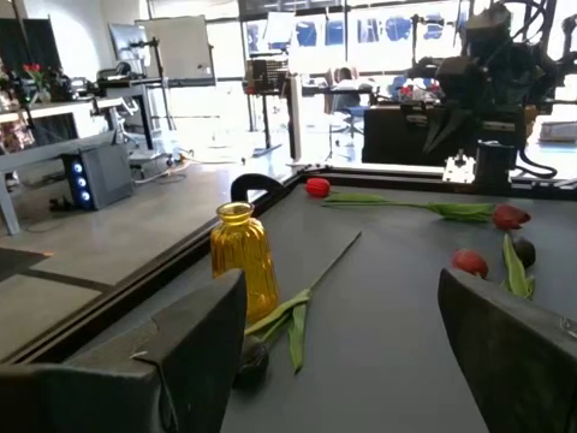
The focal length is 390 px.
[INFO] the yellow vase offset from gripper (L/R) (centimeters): 7 left
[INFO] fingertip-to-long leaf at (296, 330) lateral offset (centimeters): 2 left
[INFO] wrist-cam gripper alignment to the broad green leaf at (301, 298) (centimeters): 2 left, 16 down
